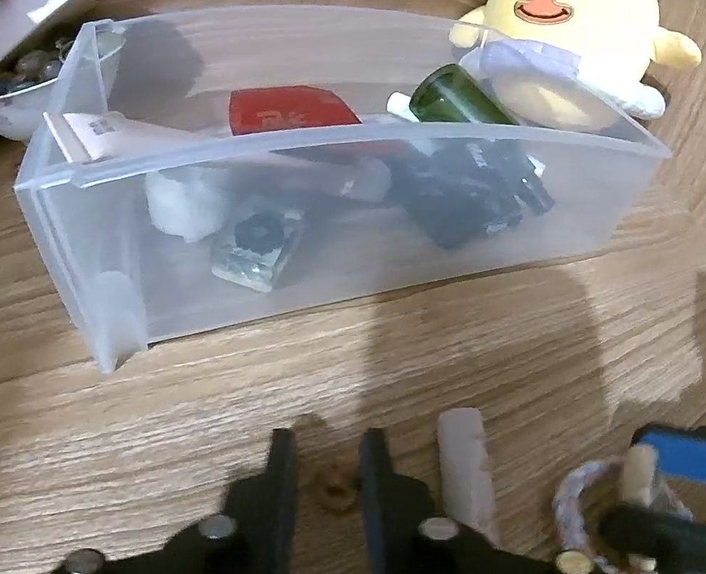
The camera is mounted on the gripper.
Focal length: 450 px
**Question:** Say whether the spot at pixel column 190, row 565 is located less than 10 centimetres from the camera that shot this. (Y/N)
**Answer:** Y

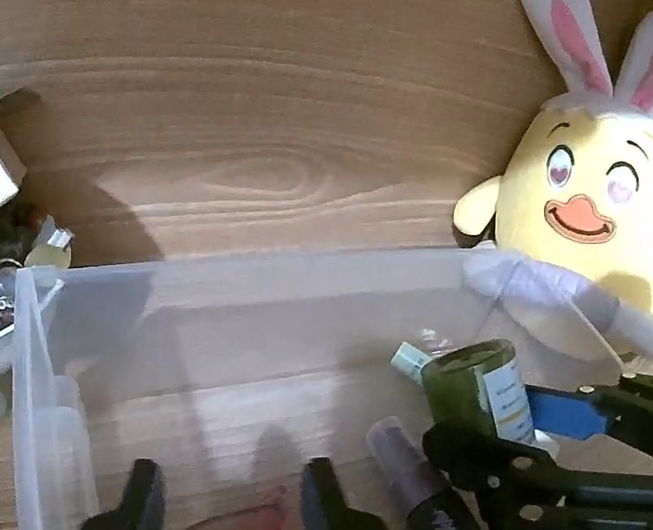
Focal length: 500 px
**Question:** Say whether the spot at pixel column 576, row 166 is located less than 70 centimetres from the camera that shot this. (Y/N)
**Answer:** Y

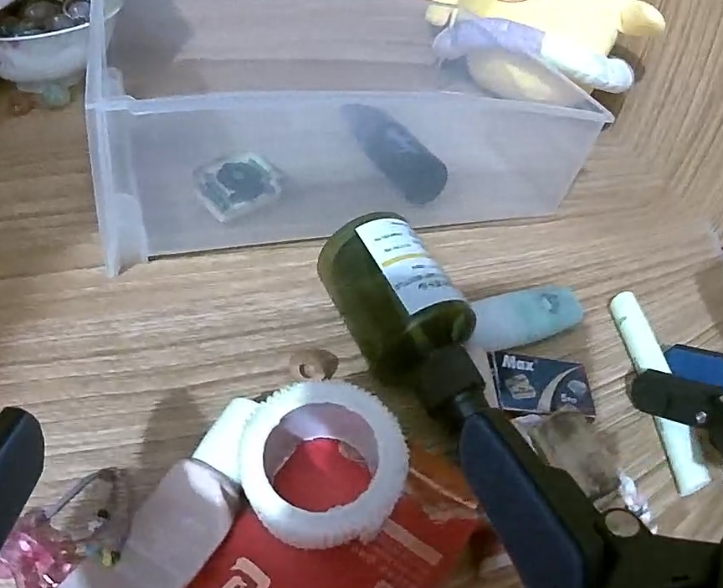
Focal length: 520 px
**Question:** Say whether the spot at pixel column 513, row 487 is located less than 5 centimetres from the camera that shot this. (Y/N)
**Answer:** N

